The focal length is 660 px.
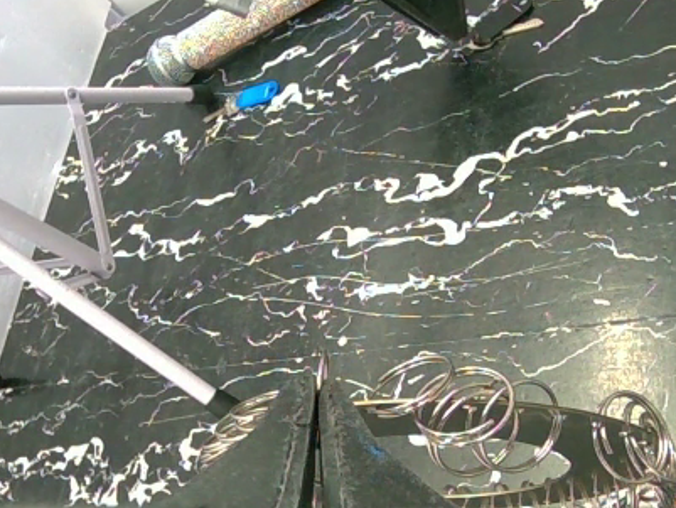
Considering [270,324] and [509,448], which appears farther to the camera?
[270,324]

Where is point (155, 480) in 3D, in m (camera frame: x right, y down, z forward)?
(-0.137, 0.169, 0.479)

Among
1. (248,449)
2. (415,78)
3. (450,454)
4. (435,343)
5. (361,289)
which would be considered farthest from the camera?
(415,78)

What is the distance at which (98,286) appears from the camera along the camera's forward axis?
642 mm

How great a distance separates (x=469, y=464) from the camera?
355 millimetres

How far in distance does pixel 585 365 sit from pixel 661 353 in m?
0.037

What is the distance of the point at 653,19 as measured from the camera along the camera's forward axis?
0.423 meters

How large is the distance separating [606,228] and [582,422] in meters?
0.112

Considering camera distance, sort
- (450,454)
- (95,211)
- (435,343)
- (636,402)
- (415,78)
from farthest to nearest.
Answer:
(95,211) > (415,78) > (435,343) > (450,454) > (636,402)

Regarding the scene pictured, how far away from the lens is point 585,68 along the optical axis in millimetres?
435

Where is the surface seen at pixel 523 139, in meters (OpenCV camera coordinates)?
(0.120, -0.073, 0.436)

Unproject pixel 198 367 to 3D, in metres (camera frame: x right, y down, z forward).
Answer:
(-0.110, 0.089, 0.510)

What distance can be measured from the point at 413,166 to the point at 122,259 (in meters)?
0.315

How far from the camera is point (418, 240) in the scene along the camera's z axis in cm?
44.5

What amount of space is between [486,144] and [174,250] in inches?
11.61

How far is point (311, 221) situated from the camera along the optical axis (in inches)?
20.18

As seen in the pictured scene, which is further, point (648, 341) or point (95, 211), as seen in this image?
point (95, 211)

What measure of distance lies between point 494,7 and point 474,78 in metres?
0.064

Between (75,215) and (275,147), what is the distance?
291 millimetres

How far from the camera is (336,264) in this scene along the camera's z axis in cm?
47.8

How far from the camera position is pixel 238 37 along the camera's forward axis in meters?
0.666

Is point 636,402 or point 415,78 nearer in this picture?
point 636,402

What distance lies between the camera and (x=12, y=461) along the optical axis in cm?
59.4
